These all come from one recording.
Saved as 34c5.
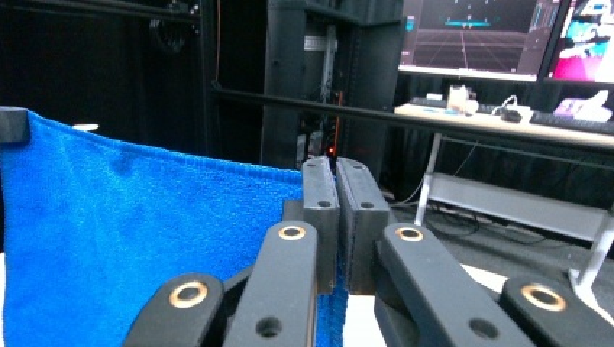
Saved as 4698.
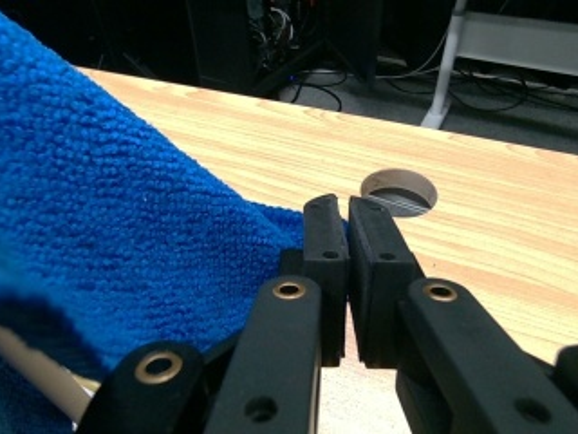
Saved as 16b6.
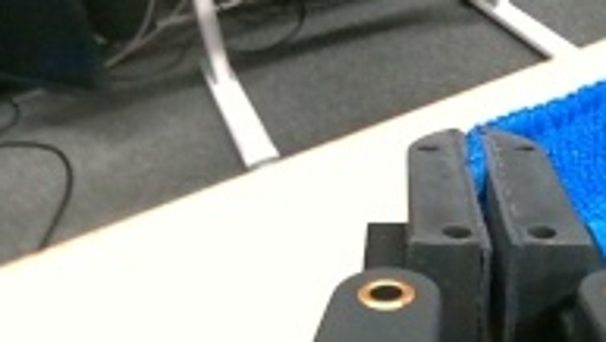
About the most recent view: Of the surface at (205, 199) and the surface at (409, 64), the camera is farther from the surface at (409, 64).
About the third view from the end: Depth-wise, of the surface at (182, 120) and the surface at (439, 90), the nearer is the surface at (182, 120).
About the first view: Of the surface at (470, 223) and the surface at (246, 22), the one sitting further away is the surface at (470, 223).
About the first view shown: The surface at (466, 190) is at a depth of 1.56 m.
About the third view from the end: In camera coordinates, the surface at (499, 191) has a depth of 1.49 m.
